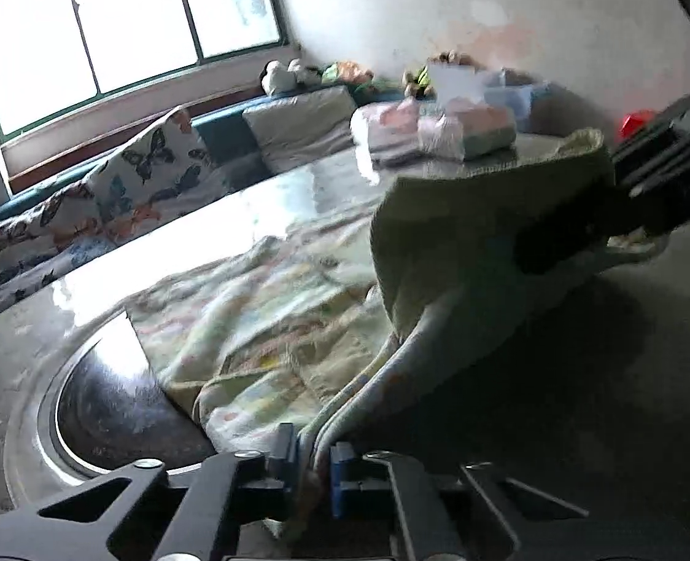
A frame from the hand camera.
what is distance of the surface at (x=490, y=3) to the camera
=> Roughly 1738 mm.
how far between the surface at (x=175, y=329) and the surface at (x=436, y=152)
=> I'd say 437 mm.
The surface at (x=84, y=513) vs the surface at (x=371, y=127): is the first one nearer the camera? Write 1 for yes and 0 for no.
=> 1
